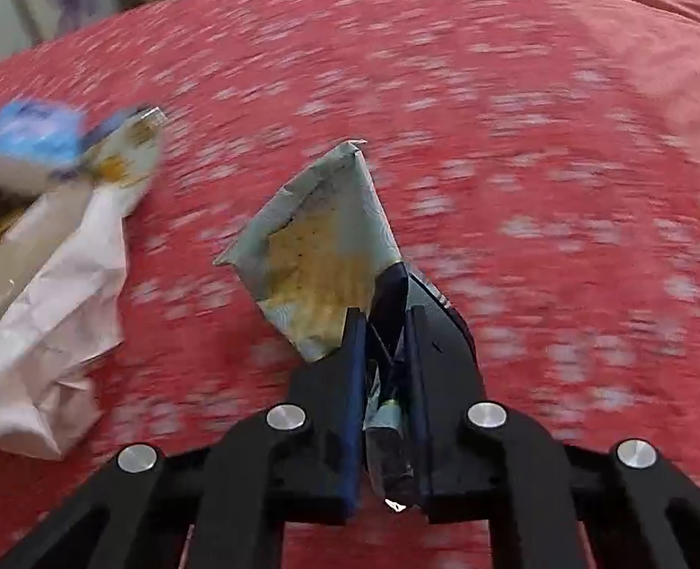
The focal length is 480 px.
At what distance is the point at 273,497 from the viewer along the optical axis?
0.070m

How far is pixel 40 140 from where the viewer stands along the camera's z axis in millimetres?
189

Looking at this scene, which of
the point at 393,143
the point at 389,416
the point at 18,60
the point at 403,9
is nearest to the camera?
the point at 389,416

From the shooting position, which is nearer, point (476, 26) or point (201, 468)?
point (201, 468)

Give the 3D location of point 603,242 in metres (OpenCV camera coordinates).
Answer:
(0.089, -0.012, 0.153)

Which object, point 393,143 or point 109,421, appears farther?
point 393,143

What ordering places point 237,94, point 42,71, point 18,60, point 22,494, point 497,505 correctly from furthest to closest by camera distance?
point 18,60 → point 42,71 → point 237,94 → point 22,494 → point 497,505

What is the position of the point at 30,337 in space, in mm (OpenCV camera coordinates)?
(-92, 19, 118)

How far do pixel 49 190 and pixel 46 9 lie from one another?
5.508 feet

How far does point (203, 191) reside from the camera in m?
0.203

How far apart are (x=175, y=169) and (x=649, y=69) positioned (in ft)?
2.271

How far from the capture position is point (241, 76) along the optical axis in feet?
0.836

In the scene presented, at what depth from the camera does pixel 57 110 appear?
21.0cm

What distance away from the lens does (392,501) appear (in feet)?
0.362

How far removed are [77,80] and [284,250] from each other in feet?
0.945

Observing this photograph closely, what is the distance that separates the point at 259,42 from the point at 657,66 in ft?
2.078

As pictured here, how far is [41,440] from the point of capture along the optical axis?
115 mm

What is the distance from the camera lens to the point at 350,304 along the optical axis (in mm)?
123

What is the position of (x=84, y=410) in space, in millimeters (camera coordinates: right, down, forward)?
(-90, 46, 143)

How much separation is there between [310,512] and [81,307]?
0.105 m

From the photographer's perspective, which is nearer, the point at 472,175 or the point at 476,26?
the point at 472,175

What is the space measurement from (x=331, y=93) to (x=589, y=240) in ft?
0.476

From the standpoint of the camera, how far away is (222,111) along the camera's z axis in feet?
0.773
